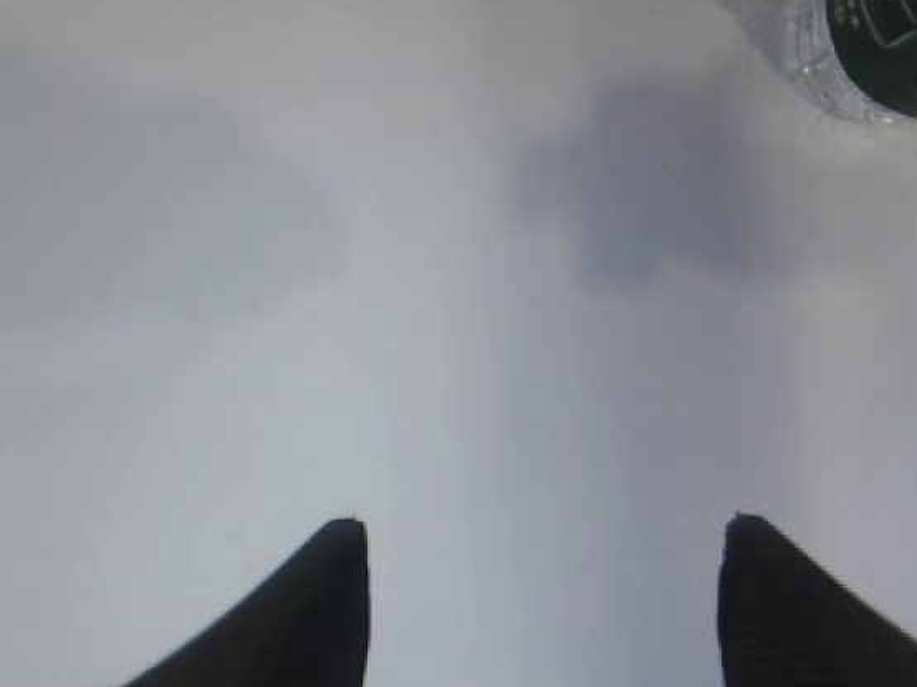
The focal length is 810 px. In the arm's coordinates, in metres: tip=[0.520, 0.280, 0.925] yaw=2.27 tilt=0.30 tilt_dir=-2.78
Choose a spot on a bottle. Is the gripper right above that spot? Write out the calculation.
Bottle: at (878, 57)
Where the gripper would land: (492, 419)
Error right in the picture: about 0.102 m
Error up in the picture: about 0.106 m
Picture right, in the arm's axes = (cos(yaw), sin(yaw)) = (cos(2.27), sin(2.27)) = (-0.644, 0.765)
Picture up, in the arm's axes = (-sin(yaw), cos(yaw)) = (-0.765, -0.644)
Move = error right * picture right + error up * picture up = 0.102 * (-0.644, 0.765) + 0.106 * (-0.765, -0.644) = (-0.147, 0.010) m
Goal = tip + move = (0.520, 0.280) + (-0.147, 0.010) = (0.373, 0.290) m
Distance to move = sqrt((-0.147)^2 + 0.010^2) = 0.147 m
Lined up (within 0.02 m)? 0.147 >= 0.02, so no
